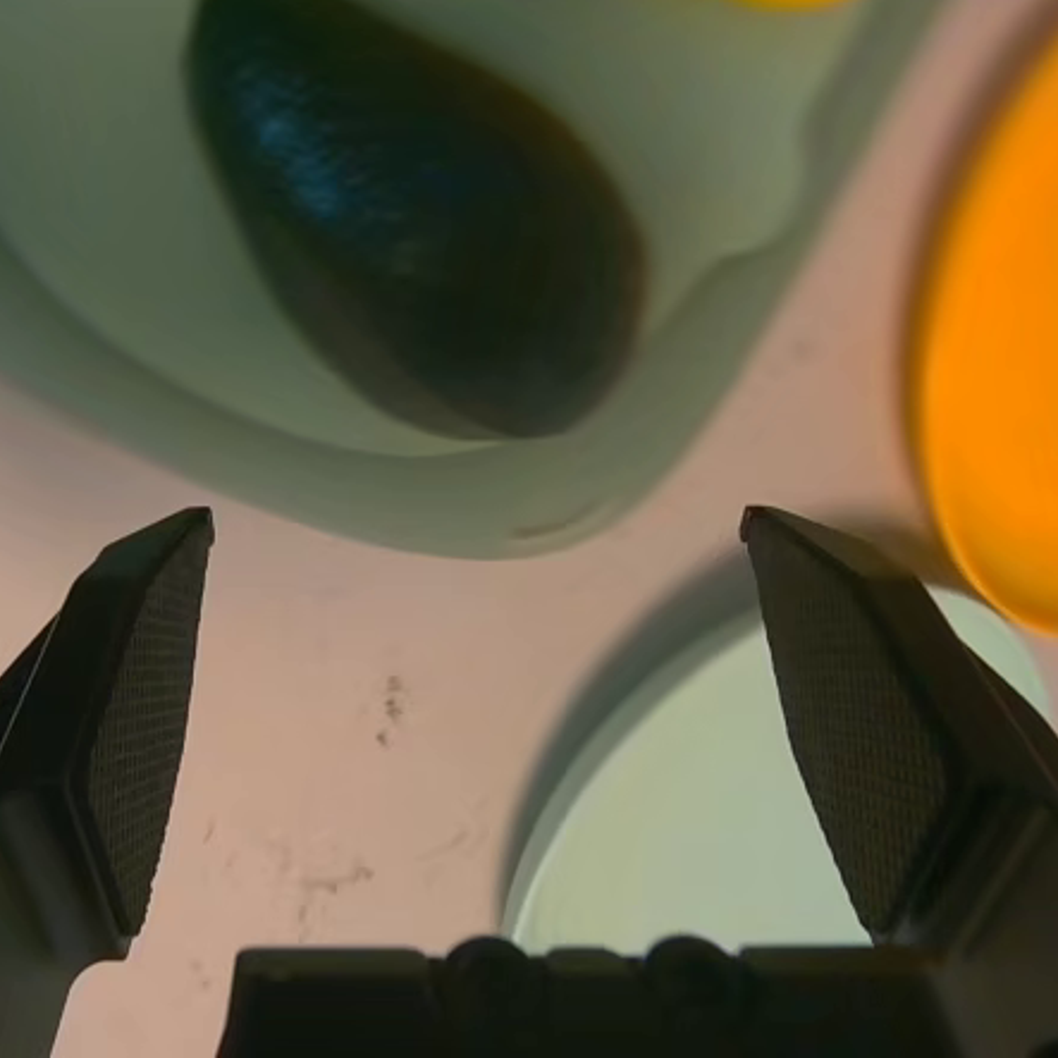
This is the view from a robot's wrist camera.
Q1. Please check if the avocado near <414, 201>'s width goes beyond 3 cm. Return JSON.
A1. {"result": true}

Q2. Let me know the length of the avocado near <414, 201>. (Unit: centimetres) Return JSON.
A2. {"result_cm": 11.6}

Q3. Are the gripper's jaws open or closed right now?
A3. Open.

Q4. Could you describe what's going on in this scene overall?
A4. An open black gripper is held over a pale pinkish surface with a few dark scuffs. Ahead of it, a dark avocado rests in a grey-green container. A pale greenish round item sits at the lower right, and something bright orange and rounded is at the right edge.

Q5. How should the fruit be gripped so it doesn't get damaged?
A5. Gently, around its middle, without squeezing hard.

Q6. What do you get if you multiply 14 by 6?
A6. 84.

